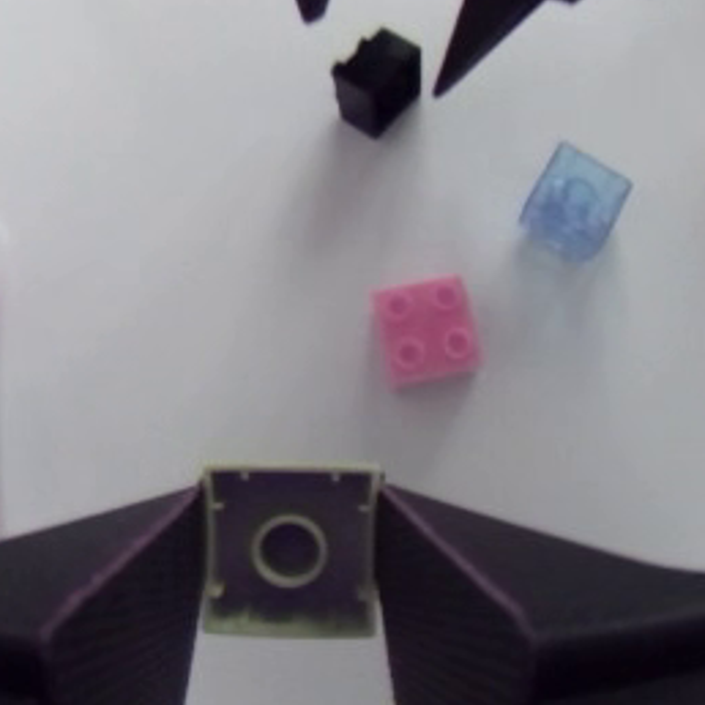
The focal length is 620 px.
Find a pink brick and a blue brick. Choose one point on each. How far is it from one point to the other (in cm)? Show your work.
Pink brick: at (424, 329), depth ≈ 19.8 cm
Blue brick: at (575, 198), depth ≈ 19.9 cm
Difference in the image plane ≈ 7.3 cm
Depth difference = 19.9 - 19.8 = 0.1 cm
Straight-line distance = √(difference in the image plane² + depth difference²) = √(7.3² + 0.1²) = 7.3 cm
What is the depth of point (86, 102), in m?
0.27
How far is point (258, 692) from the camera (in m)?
0.20
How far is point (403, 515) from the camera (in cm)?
8.9
